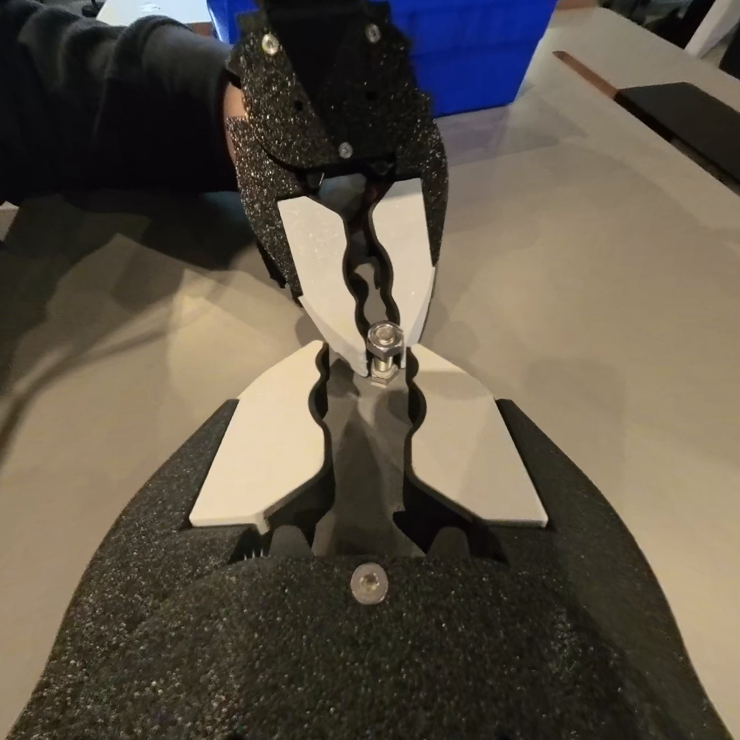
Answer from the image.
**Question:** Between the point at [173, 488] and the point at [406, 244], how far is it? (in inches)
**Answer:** Approximately 5.3 inches.

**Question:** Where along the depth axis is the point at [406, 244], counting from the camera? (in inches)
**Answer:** Approximately 5.9 inches.

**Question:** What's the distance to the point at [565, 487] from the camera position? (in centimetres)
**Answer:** Approximately 6.7 centimetres.

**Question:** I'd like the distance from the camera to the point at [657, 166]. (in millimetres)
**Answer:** Approximately 283 millimetres.

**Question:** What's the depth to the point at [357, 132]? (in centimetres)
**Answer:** Approximately 13.0 centimetres.

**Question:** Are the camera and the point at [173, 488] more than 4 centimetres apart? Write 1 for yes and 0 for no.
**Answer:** 1

